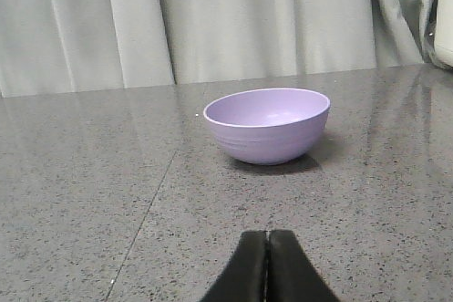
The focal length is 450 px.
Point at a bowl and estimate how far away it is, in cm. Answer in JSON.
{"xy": [249, 114], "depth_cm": 53.3}
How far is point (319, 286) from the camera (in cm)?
8.9
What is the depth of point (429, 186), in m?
0.41
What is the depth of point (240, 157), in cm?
45.7
